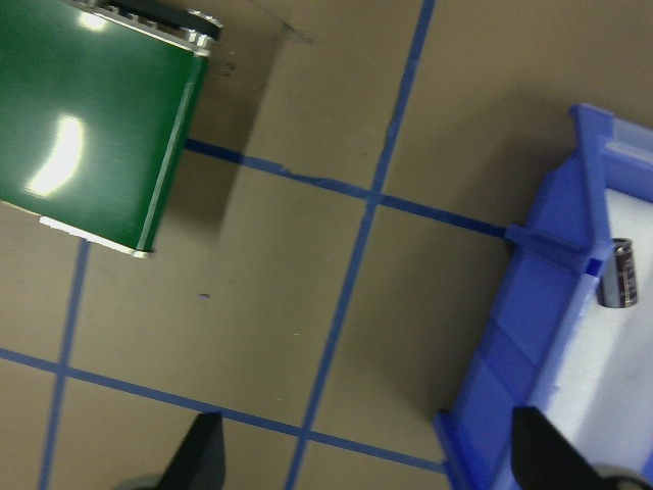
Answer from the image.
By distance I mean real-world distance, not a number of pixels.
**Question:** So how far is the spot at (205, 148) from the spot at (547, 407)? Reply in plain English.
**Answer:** The distance is about 333 mm.

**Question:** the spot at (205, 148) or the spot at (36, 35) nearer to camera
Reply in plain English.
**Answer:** Should be the spot at (36, 35).

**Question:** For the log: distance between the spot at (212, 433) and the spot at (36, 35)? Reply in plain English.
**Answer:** My estimate is 331 mm.

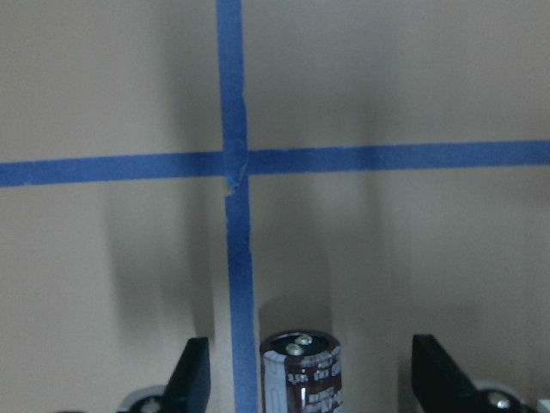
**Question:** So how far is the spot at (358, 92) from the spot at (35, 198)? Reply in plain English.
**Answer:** The distance is about 141 mm.

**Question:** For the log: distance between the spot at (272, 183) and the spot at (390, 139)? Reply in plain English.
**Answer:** My estimate is 51 mm.

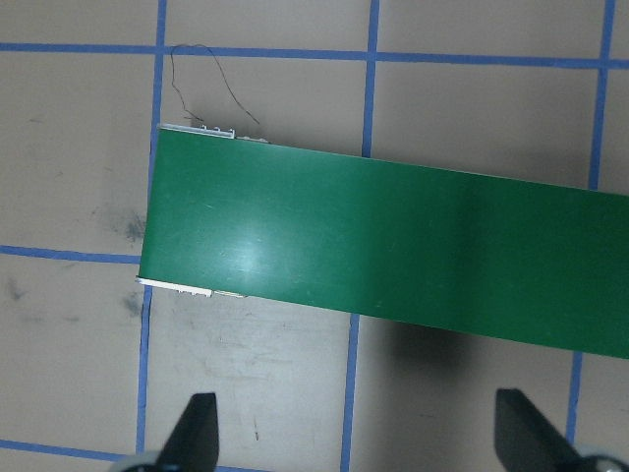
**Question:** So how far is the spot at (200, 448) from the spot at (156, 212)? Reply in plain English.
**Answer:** The distance is about 358 mm.

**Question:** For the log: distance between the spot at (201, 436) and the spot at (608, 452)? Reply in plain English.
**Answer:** My estimate is 535 mm.

